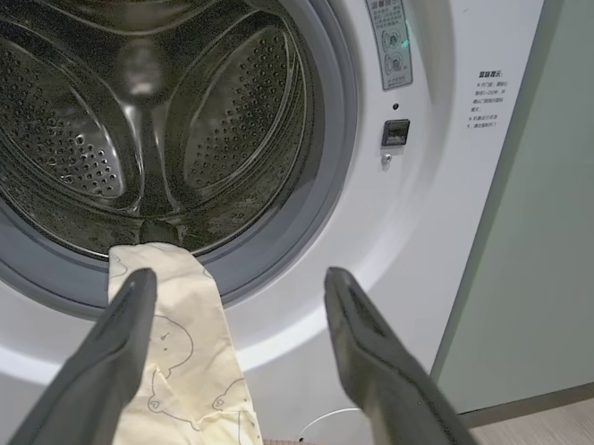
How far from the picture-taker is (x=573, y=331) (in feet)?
1.972

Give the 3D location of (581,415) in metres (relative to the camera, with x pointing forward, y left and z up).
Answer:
(0.758, -0.457, -0.314)

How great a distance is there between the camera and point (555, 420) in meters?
0.747

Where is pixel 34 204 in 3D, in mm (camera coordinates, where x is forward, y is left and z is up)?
(386, 249, 17)

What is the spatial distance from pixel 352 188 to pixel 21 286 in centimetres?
30.0

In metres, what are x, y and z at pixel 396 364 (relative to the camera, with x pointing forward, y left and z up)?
(0.076, -0.016, -0.024)

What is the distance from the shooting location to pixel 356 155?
38.4cm

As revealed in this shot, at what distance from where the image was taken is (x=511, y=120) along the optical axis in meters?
0.389

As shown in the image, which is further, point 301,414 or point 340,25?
point 301,414

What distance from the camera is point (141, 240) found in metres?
0.441

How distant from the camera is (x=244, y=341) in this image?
1.514 ft

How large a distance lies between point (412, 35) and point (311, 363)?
33.3cm

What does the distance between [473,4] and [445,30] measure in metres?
0.024

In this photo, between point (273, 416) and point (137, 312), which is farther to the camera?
point (273, 416)

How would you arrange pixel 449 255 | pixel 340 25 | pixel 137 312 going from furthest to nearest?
pixel 449 255, pixel 340 25, pixel 137 312

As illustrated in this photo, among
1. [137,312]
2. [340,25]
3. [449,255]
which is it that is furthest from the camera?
[449,255]

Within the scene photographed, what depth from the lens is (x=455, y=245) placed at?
0.445 metres

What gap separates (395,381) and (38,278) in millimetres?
372

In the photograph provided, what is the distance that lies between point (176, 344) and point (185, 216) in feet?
0.417

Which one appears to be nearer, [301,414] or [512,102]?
[512,102]

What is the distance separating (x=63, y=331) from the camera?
387 mm

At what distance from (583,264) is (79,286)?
539 millimetres

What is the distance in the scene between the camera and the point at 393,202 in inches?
16.46
